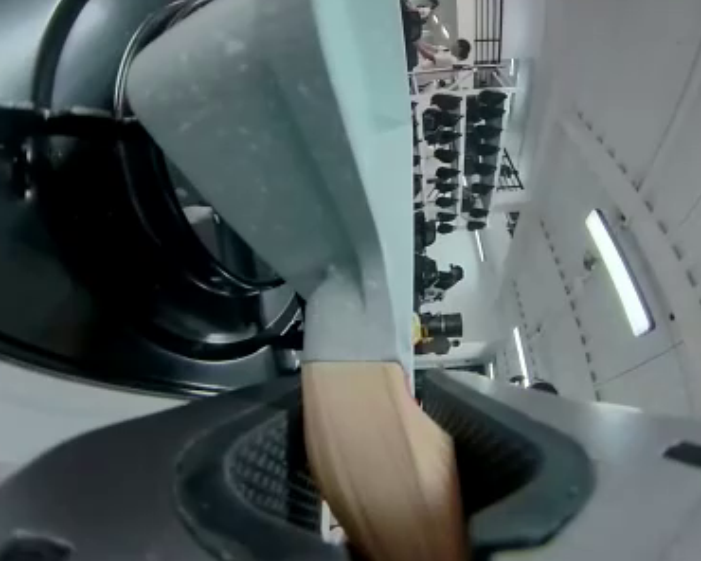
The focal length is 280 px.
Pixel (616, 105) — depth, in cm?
171.4
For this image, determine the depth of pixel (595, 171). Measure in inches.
82.7
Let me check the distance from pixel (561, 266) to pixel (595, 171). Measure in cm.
162.5
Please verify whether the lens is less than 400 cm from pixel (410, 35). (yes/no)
yes
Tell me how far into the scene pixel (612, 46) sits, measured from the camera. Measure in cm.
144.5
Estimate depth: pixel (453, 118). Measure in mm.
2241
